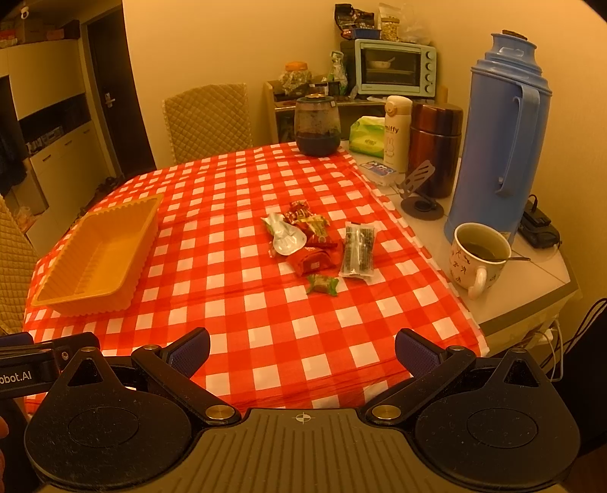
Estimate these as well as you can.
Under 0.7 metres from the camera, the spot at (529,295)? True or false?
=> True.
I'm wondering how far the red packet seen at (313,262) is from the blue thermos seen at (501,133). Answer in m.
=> 0.324 metres.
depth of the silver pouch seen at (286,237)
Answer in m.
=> 0.447 metres.
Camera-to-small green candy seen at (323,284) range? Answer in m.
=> 0.375 metres.
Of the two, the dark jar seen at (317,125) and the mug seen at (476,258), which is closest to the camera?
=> The mug.
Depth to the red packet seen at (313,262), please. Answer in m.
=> 0.402 metres.
